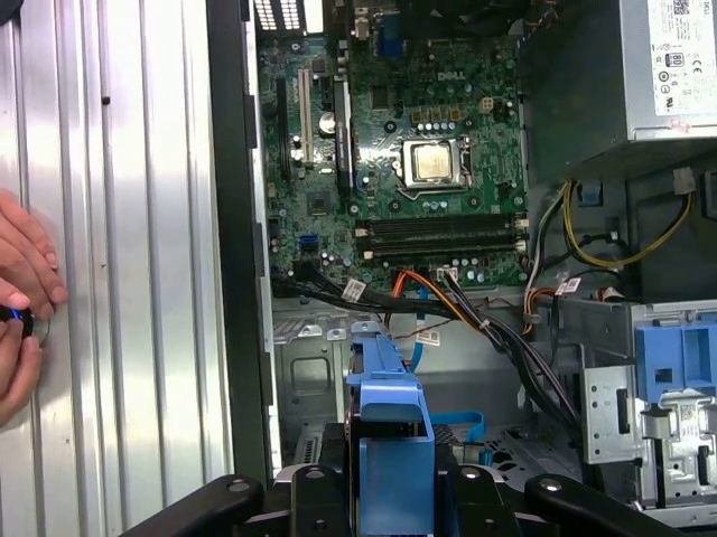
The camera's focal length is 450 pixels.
- Estimate depth: the ribbed table near (136, 224). In inches, please. Answer in a sentence.
- Its depth is about 17.0 inches.
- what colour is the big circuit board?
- green
- need distance the spot at pixel (169, 62) to the spot at pixel (283, 142)
In inches, please. Tell me briefly.
- Roughly 5.8 inches.
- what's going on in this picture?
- a gripper holding a blue part is reaching over an open desktop computer with its insides showing, next to a ribbed metal surface where someone's hands are resting.
- So how far is the ribbed table near (136, 224) from the spot at pixel (286, 71), in inches? Tell me briefly.
- Around 8.2 inches, point to point.
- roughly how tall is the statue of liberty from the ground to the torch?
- it's about 93 metres tall, counting the pedestal.
- If you measured straight from the spot at pixel (586, 74) to the spot at pixel (113, 104) with a ruler, what would you get, in inches? Tell me briefly.
- Straight line: 16.7 inches.
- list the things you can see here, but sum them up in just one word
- electronics
